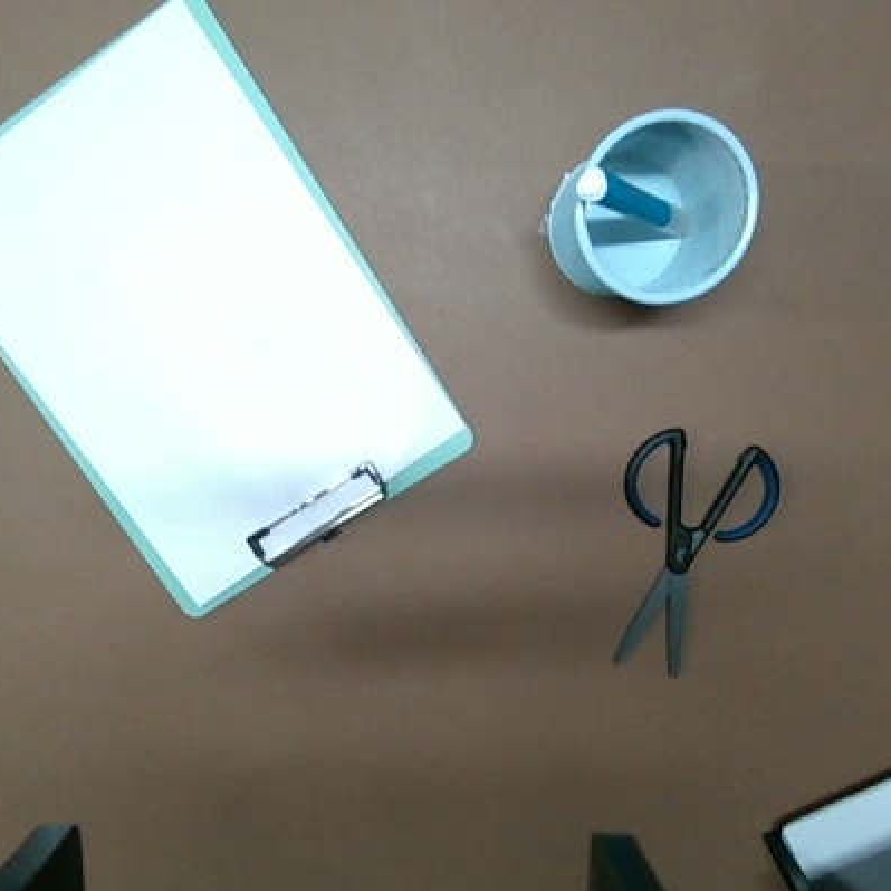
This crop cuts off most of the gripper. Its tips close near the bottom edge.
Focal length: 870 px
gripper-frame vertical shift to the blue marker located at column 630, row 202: 198 millimetres up
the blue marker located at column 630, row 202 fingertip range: 379 millimetres
